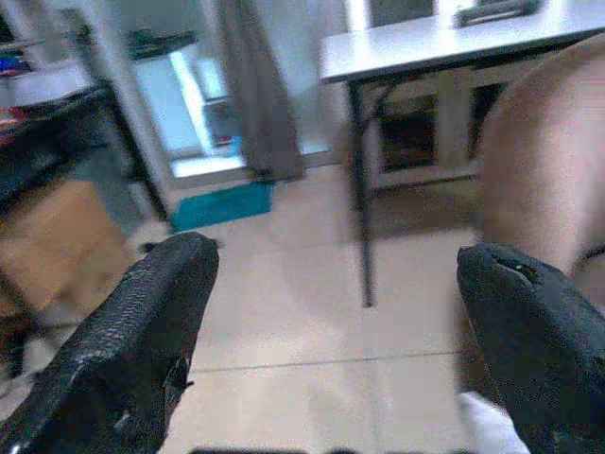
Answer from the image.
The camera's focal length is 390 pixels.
<question>What's the range from the camera to the point at x=55, y=69?</question>
<answer>117.0 cm.</answer>
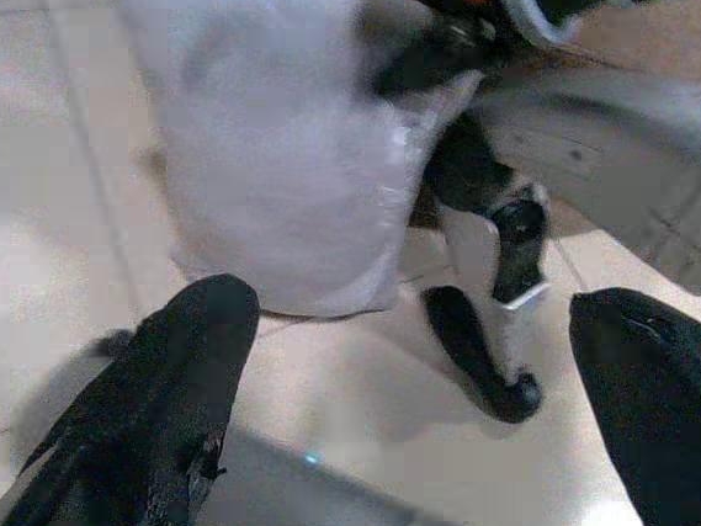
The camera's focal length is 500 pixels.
<question>What's the range from the camera to the point at x=641, y=127?</question>
<answer>24.5 cm.</answer>
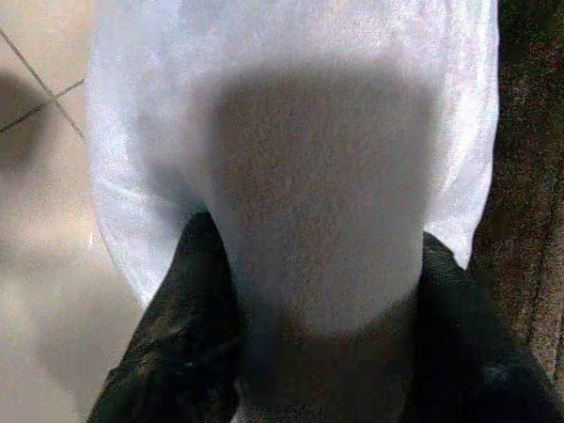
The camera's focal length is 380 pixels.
<question>What's the range from the camera to the point at x=234, y=183?</question>
<answer>6.1 cm.</answer>
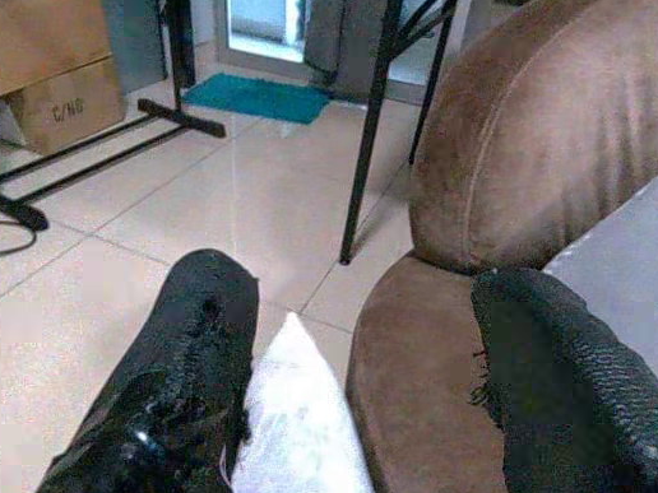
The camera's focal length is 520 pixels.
<question>What's the range from the camera to the point at x=478, y=205?</question>
<answer>52.8 cm.</answer>
